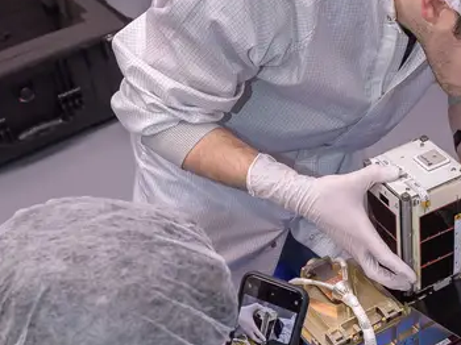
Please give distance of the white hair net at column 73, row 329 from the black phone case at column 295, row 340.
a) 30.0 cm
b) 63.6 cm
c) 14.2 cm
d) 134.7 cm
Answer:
a)
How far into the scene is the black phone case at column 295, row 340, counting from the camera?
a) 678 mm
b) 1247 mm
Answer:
b)
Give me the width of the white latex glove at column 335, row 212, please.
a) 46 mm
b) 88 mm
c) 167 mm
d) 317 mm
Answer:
b)
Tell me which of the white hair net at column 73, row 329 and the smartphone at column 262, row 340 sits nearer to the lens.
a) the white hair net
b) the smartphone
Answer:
a)
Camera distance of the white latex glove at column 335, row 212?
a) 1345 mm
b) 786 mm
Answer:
a)
